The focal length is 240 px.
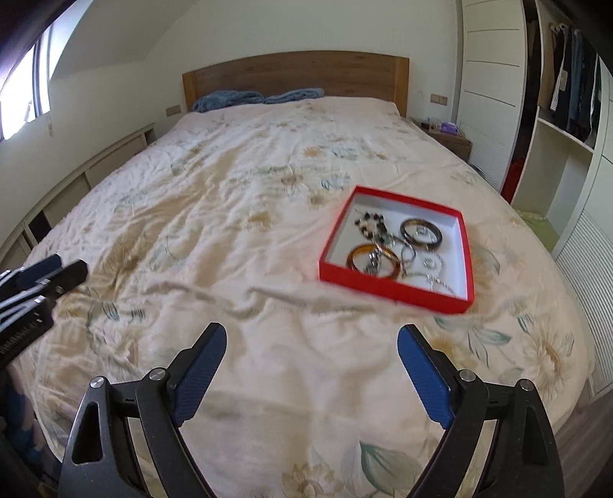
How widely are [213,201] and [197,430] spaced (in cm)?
45.0

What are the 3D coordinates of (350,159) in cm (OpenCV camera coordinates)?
(10.6, -28.2, 60.7)

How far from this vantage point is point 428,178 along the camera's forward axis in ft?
1.642

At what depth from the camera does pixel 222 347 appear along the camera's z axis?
96mm

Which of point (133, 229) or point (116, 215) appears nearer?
point (133, 229)

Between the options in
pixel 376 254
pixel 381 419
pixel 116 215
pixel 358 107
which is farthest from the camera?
pixel 358 107

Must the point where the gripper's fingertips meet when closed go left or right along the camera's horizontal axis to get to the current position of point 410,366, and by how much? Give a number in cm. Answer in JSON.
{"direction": "right", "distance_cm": 4.1}

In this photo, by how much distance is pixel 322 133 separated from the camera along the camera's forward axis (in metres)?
0.841

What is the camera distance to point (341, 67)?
1.359 meters

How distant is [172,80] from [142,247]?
2085mm

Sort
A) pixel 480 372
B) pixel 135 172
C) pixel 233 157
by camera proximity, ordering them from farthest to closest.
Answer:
pixel 135 172 → pixel 233 157 → pixel 480 372

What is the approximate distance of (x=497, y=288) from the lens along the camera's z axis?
27.2cm

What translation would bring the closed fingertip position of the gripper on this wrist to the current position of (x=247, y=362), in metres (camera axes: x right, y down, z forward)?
(-0.069, 0.070, 0.096)

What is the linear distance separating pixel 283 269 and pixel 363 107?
138.3 centimetres

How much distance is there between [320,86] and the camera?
1469 millimetres

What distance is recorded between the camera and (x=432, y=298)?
0.837 feet

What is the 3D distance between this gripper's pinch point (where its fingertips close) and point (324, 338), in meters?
0.121

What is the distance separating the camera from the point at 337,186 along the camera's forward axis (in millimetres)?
475

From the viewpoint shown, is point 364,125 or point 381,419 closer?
point 381,419

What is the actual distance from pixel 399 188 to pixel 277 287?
34.5 centimetres

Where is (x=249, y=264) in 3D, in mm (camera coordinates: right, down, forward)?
(-93, 4, 343)

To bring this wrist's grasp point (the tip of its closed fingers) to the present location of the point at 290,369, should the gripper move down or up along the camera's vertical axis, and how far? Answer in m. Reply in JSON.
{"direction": "down", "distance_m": 0.068}

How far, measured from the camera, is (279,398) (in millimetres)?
188

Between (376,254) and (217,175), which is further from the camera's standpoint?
(217,175)

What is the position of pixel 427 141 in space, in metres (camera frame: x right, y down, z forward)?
(0.486, -0.502, 0.816)

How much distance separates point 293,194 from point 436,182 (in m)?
0.338

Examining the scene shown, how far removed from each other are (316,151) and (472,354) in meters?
0.652
